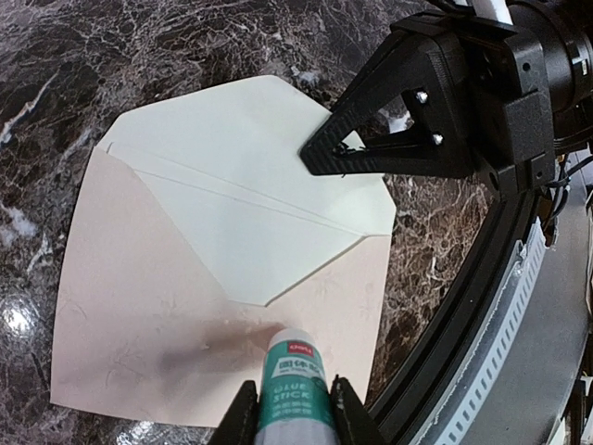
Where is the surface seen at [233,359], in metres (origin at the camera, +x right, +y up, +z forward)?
(-0.024, -0.060, 0.131)

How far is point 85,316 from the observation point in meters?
0.106

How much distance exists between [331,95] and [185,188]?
0.325 ft

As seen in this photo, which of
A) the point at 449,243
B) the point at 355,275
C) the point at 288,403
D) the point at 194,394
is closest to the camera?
the point at 288,403

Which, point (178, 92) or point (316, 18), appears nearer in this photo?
point (178, 92)

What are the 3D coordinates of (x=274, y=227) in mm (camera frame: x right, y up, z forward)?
(-6, -2, 146)

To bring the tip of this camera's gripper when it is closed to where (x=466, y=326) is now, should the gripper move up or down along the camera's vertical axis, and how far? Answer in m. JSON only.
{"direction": "down", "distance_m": 0.025}

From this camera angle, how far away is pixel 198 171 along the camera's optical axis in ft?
0.438

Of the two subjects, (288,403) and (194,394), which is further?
(194,394)

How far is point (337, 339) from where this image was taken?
156 mm

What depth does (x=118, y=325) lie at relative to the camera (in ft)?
0.366

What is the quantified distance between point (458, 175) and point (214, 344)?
0.132 m

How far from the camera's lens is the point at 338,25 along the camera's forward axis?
0.599 feet

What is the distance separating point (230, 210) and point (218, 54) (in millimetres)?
81

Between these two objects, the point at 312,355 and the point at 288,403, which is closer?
the point at 288,403

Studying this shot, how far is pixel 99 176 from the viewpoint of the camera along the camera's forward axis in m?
0.114

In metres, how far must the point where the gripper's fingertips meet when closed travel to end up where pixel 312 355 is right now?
0.017

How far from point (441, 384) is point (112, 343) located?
211mm

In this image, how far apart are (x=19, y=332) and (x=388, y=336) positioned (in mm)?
188

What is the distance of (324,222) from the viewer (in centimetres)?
15.8

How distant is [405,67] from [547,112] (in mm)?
56

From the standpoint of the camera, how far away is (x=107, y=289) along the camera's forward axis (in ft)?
0.365

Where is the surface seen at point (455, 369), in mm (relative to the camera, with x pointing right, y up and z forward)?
(125, -109, 199)

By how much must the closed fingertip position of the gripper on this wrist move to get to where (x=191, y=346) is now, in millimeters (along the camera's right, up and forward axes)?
(-44, 2, 31)

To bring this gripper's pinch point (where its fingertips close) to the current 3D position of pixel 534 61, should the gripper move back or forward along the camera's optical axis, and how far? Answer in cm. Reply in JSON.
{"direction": "back", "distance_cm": 2.2}

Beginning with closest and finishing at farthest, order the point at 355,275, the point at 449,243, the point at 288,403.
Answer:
1. the point at 288,403
2. the point at 355,275
3. the point at 449,243

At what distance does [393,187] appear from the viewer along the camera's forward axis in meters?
0.185
